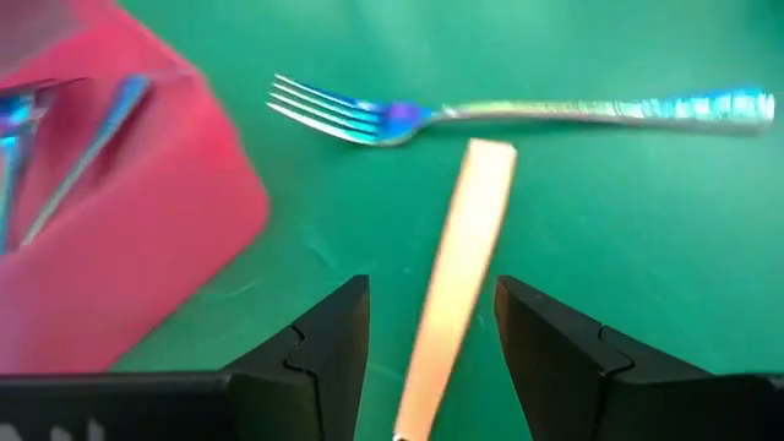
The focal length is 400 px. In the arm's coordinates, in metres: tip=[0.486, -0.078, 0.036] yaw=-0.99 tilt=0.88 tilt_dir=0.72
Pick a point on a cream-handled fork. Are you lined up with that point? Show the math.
Cream-handled fork: at (452, 276)
Going straight down, the gripper lands at: (441, 323)
Error right in the image ≈ 0.005 m
Error up in the image ≈ 0.017 m
Image right, in the arm's axes = (cos(yaw), sin(yaw)) = (cos(-0.99), sin(-0.99)) = (0.549, -0.836)
Image up, in the arm's axes = (-sin(yaw), cos(yaw)) = (0.836, 0.549)
Move = error right × image right + error up × image up = 0.005 × (0.549, -0.836) + 0.017 × (0.836, 0.549) = (0.017, 0.005) m
Goal = tip + move = (0.486, -0.078) + (0.017, 0.005) = (0.503, -0.073) m
Distance to move = √(0.017² + 0.005²) = 0.018 m
Lined up (within 0.02 m)? 0.018 < 0.02, so yes
